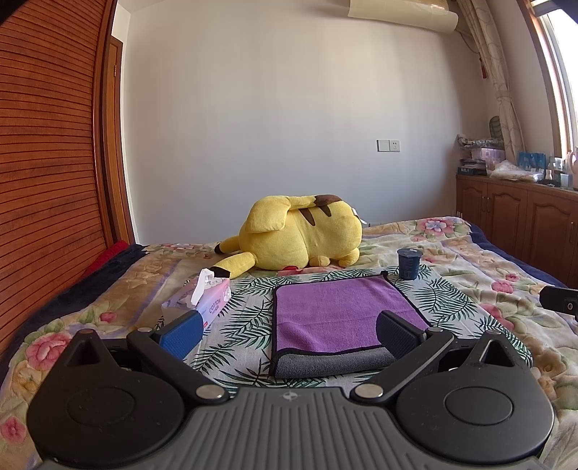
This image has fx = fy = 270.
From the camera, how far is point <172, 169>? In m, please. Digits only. 1.70
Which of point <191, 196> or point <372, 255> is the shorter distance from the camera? point <372, 255>
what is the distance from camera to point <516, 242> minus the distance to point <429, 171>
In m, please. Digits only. -0.58
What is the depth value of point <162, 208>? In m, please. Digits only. 1.78
